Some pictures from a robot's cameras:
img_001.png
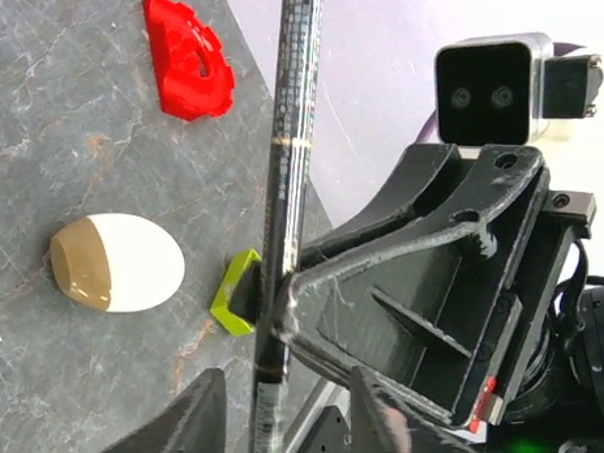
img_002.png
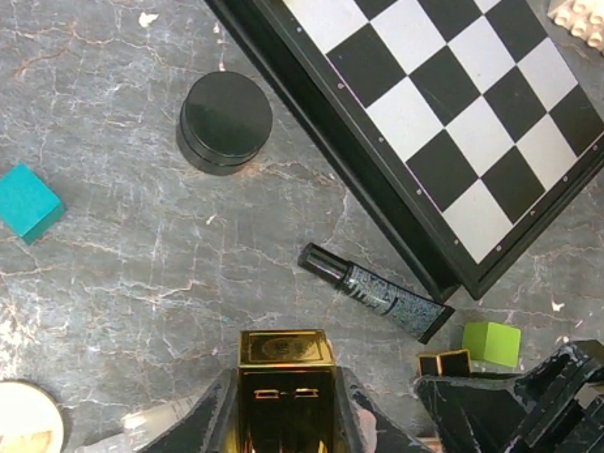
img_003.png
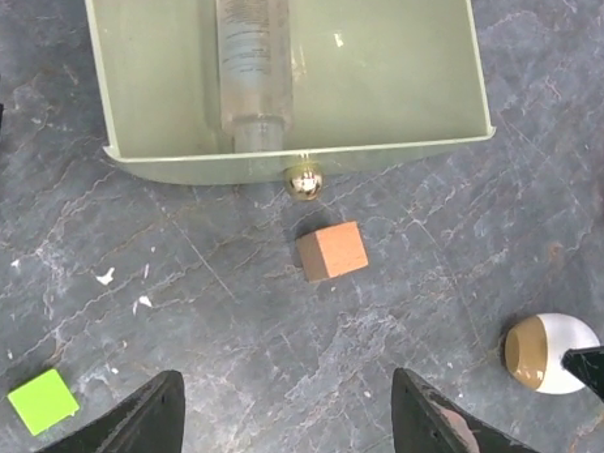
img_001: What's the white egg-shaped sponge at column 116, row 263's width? The width of the white egg-shaped sponge at column 116, row 263 is 2.4in.
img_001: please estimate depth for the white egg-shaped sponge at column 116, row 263 The white egg-shaped sponge at column 116, row 263 sits 13.1in from the camera.
